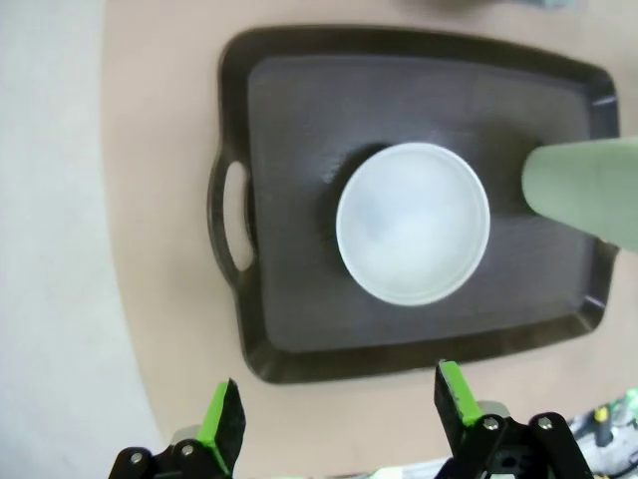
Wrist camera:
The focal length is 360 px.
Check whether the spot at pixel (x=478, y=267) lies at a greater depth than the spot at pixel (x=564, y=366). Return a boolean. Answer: False
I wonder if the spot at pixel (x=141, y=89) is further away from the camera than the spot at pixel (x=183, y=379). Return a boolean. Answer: False
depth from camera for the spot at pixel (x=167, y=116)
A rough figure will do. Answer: 261 mm
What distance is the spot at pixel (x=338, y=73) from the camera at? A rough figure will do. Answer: 271 mm
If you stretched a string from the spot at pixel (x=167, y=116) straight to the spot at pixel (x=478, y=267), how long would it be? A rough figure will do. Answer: 314 mm
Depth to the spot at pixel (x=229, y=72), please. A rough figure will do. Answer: 255 mm
